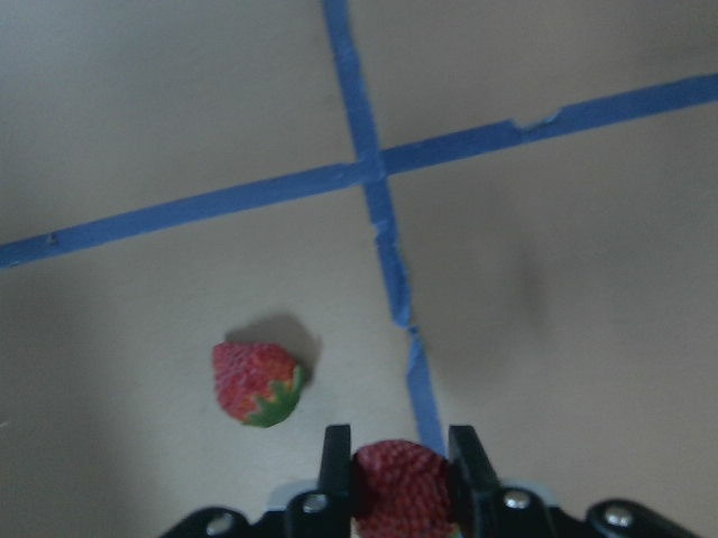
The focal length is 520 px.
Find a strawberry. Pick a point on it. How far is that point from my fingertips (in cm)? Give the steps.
Where the fingertips would meet: pixel (400, 458), depth ≈ 16.0 cm
Strawberry: pixel (258, 376), depth ≈ 18.5 cm
Forward = object depth - fingertip depth = 18.5 - 16.0 = 2.5 cm
Right of the fingertips ≈ -4.8 cm
Down from the fingertips ≈ -2.0 cm
Straight-line distance = √(forward² + right² + down²) = √(2.5² + (-4.8)² + (-2.0)²) = 5.8 cm
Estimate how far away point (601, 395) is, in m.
0.196
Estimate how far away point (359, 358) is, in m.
0.206
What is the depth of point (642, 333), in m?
0.191
